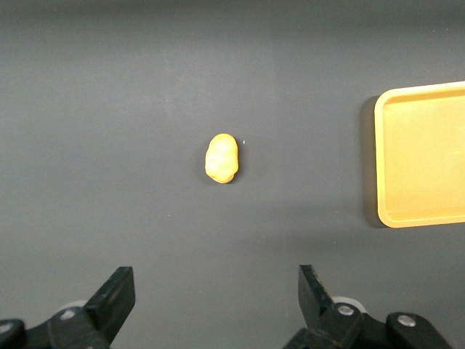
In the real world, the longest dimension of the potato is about 0.096 metres.
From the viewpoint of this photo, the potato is 0.527 metres away.
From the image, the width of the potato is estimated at 0.064 metres.
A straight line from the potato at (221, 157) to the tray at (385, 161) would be 0.322 metres long.
